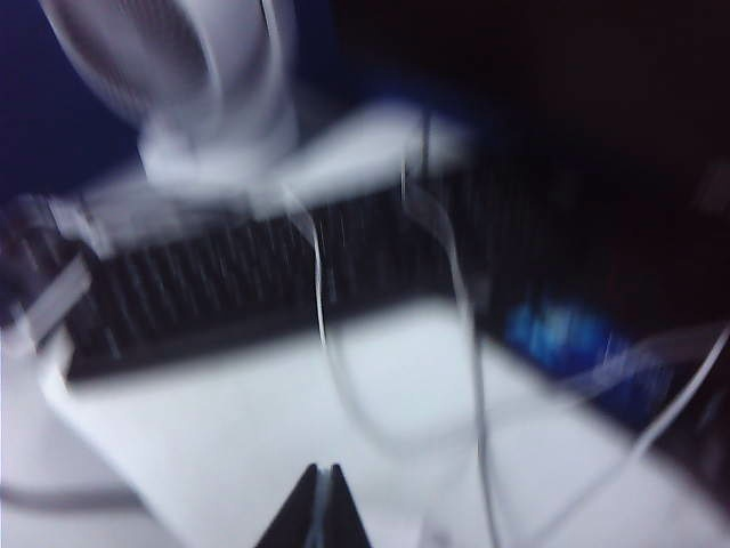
<question>Estimate depth: point [610, 355].
Options: 27.7 cm | 55.1 cm | 19.6 cm | 39.0 cm</question>
<answer>39.0 cm</answer>
<question>Estimate depth: point [427, 344].
Options: 27.7 cm | 43.4 cm</question>
<answer>43.4 cm</answer>
<question>Estimate depth: point [152, 469].
Options: 39.3 cm | 61.2 cm | 95.3 cm | 25.2 cm</question>
<answer>39.3 cm</answer>
